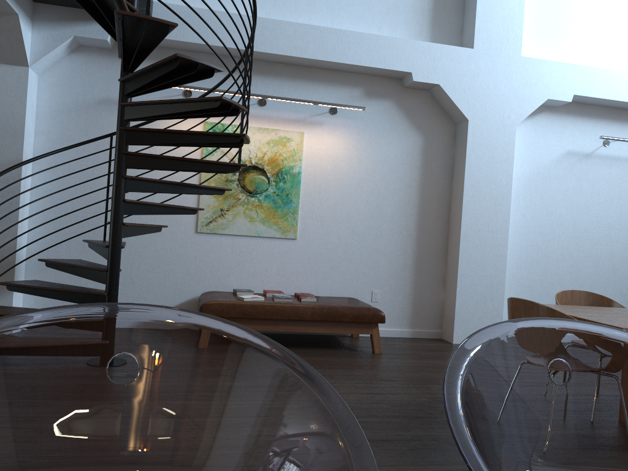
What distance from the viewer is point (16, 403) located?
2.03ft

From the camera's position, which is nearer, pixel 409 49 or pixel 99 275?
pixel 99 275

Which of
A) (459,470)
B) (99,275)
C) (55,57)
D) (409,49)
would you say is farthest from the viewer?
(409,49)

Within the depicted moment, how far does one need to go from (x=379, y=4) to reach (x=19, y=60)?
12.6ft

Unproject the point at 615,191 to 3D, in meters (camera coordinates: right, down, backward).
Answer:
(3.83, -0.56, -6.91)

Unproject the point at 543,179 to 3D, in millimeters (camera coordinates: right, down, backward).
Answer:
(2829, -691, -6699)

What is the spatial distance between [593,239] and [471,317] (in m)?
2.05

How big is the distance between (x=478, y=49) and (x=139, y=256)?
4.40 meters

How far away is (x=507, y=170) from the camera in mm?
6268

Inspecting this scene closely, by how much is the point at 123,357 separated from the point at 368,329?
229 cm

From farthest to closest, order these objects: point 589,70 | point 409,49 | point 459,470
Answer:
point 589,70 → point 409,49 → point 459,470

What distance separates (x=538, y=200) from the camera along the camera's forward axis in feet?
22.0

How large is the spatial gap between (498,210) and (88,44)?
4780mm

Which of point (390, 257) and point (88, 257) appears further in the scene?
point (390, 257)

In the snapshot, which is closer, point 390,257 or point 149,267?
point 149,267

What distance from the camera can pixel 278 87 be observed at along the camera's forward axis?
6.02 m

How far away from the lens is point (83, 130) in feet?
18.5

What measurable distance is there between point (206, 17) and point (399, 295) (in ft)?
12.1

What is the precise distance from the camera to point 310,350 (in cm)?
528

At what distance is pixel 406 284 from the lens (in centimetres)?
636

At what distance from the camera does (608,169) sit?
6.88 meters

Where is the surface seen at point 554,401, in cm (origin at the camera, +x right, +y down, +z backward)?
(36, 25, -82)

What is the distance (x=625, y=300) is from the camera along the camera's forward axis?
6.96 meters
